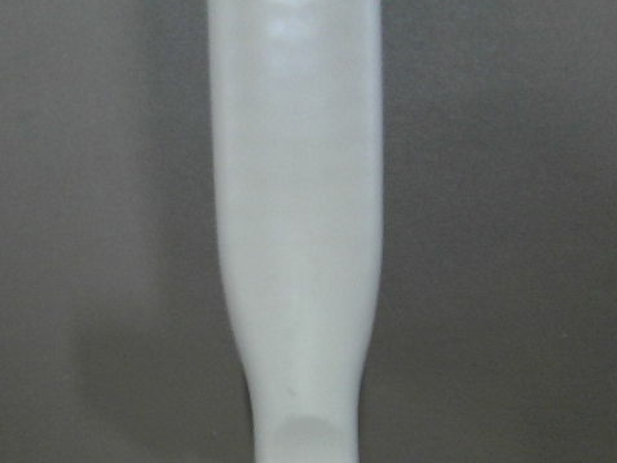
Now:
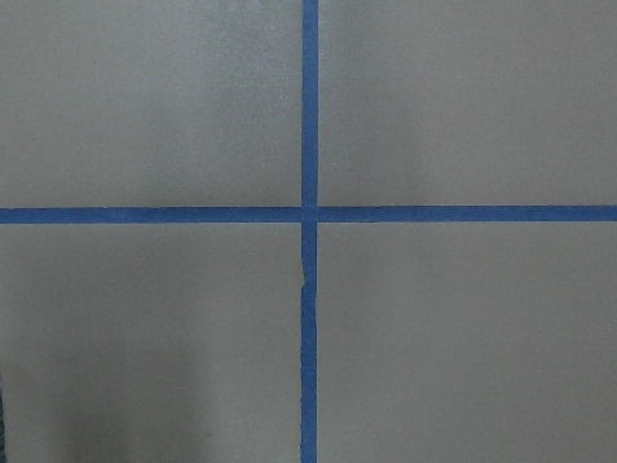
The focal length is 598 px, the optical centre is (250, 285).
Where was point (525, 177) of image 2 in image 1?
out of view
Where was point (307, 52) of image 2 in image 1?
out of view
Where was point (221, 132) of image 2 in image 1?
out of view
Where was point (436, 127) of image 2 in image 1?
out of view
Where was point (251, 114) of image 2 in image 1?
out of view
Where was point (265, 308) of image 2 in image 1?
out of view
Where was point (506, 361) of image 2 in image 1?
out of view
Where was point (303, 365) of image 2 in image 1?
out of view
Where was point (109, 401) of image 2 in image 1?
out of view
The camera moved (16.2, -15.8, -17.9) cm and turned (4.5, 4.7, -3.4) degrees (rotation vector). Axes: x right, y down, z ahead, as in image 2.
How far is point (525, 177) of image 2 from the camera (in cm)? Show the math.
Same point in image 1: out of view, so can't triangulate
Depth ≈ 36.9 cm
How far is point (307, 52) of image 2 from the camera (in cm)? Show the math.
Same point in image 1: out of view, so can't triangulate
Depth ≈ 37.2 cm
